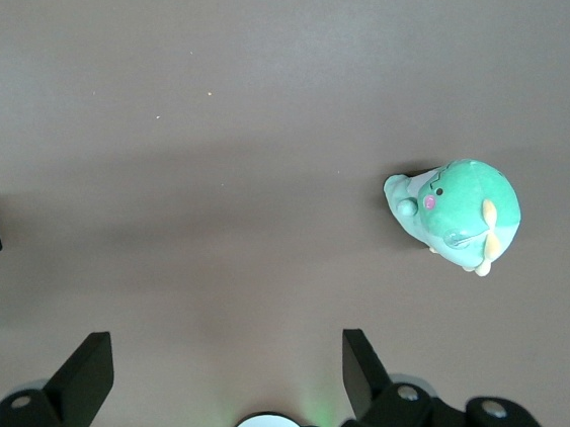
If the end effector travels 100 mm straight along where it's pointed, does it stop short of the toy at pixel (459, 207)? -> yes
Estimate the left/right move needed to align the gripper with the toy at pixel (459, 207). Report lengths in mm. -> right by 232
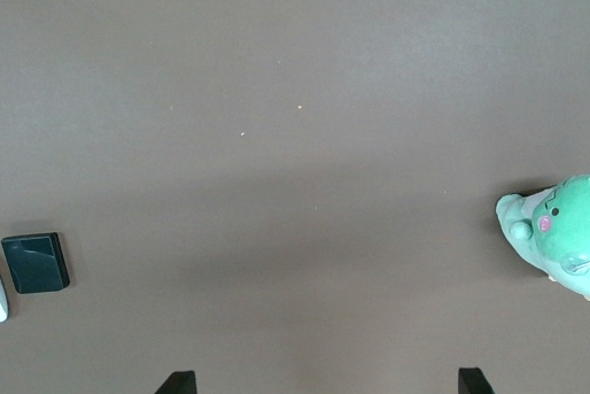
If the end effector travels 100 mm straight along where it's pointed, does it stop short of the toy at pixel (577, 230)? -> yes
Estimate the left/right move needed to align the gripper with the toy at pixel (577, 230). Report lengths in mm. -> right by 223
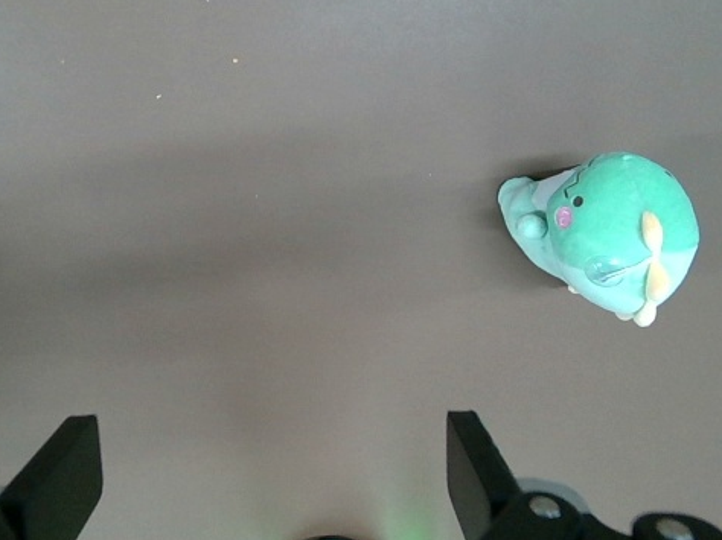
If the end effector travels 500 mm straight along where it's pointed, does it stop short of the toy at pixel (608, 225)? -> no
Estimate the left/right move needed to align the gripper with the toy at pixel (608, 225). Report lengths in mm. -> right by 223
